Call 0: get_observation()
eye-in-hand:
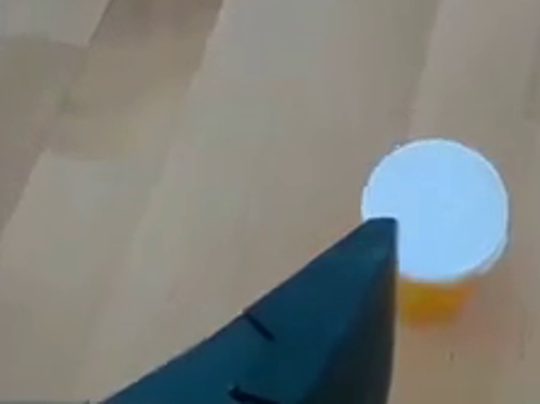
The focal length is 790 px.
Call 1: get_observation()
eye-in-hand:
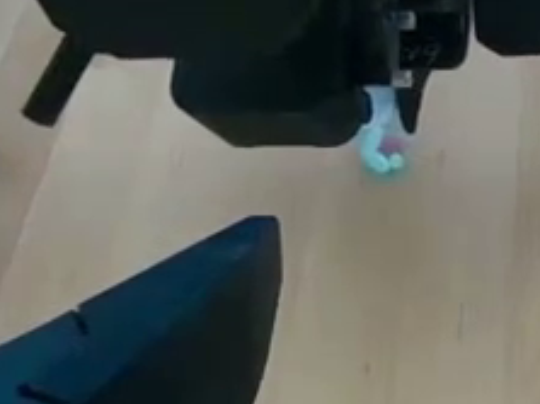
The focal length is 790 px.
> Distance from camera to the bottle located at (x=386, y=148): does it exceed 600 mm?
No.
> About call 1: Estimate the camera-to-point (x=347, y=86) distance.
223 mm from the camera.
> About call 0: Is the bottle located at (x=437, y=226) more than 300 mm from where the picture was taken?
No.
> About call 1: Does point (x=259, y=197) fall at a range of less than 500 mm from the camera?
Yes.
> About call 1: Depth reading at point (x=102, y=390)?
Its depth is about 68 mm.
